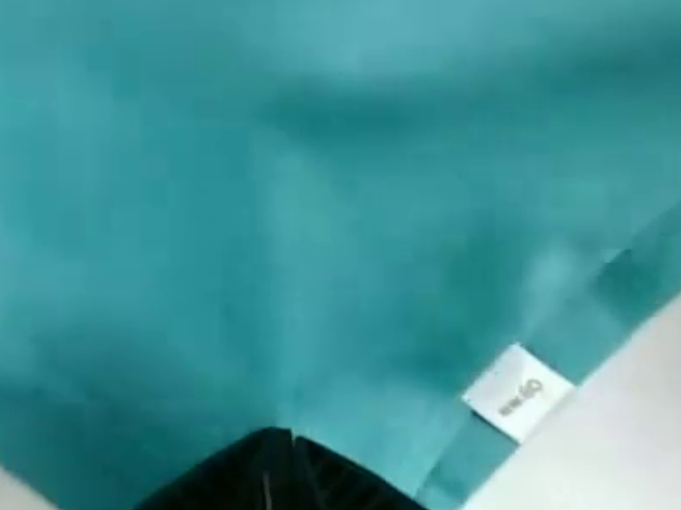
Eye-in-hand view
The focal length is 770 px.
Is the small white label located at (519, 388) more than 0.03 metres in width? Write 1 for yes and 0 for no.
0
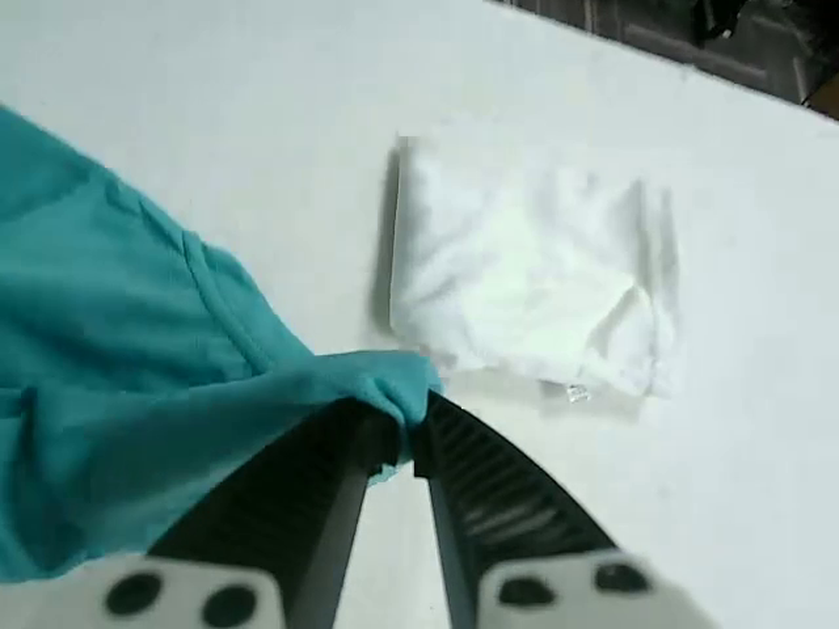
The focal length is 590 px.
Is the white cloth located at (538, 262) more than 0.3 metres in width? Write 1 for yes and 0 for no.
0
